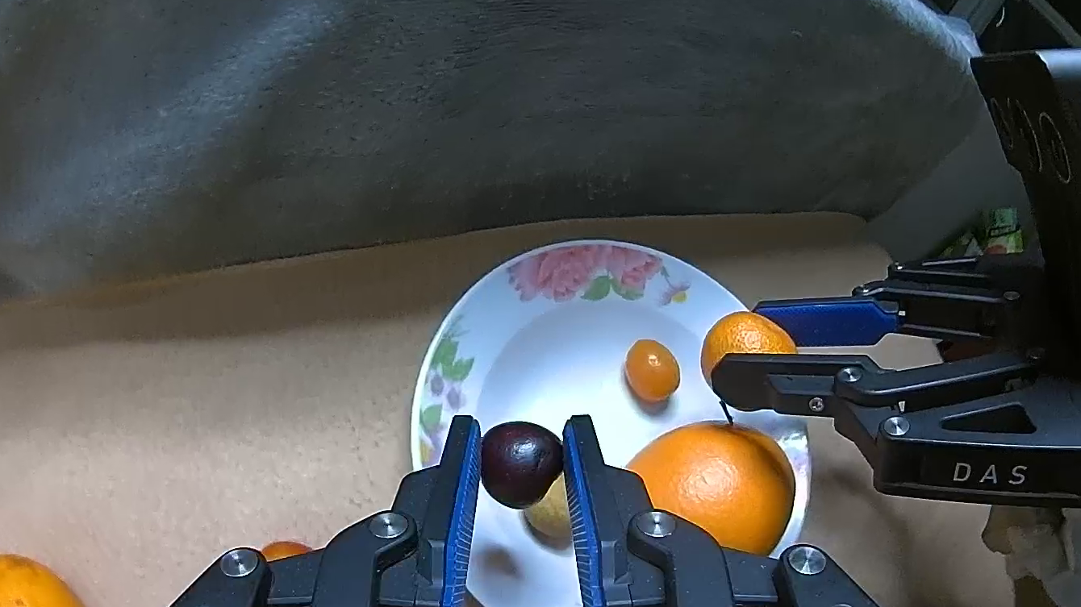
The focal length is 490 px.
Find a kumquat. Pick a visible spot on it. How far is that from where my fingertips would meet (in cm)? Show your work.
Where the fingertips would meet: pixel (516, 431), depth ≈ 13.1 cm
Kumquat: pixel (653, 370), depth ≈ 20.2 cm
Ahead = object depth - fingertip depth = 20.2 - 13.1 = 7.1 cm
Right of the fingertips ≈ 5.8 cm
Down from the fingertips ≈ -0.6 cm
Straight-line distance = √(ahead² + right² + down²) = √(7.1² + 5.8² + (-0.6)²) = 9.2 cm
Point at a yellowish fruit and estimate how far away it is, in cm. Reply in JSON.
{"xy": [548, 514], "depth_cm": 16.4}
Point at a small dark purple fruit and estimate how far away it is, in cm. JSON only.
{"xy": [520, 464], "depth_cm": 10.8}
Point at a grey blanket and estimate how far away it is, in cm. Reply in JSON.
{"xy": [369, 49], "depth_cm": 12.0}
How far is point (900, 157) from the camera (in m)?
0.265
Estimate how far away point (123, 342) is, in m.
0.168
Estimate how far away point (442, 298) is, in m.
0.216
